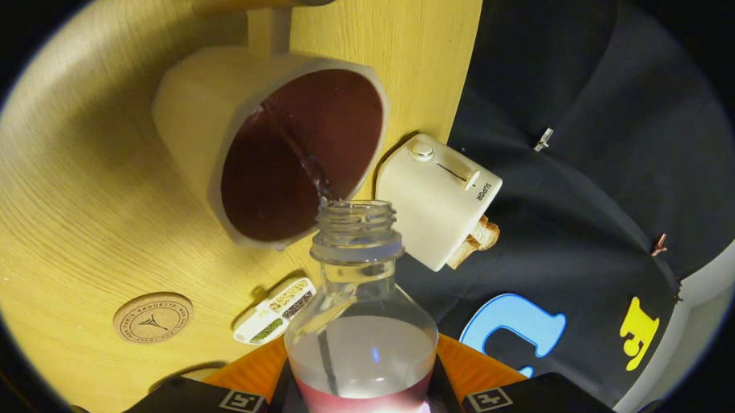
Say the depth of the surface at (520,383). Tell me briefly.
From where the picture was taken, the surface at (520,383) is about 6.2 cm away.

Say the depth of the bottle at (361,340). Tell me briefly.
From where the picture was taken, the bottle at (361,340) is about 8.1 cm away.

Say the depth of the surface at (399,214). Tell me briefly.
From where the picture was taken, the surface at (399,214) is about 39.6 cm away.

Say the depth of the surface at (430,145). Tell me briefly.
From where the picture was taken, the surface at (430,145) is about 37.8 cm away.

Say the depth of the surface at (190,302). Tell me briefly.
From where the picture was taken, the surface at (190,302) is about 21.3 cm away.

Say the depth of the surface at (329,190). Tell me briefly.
From where the picture was taken, the surface at (329,190) is about 12.5 cm away.

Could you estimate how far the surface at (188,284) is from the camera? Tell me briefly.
Seen from the camera, the surface at (188,284) lies at a depth of 20.2 cm.

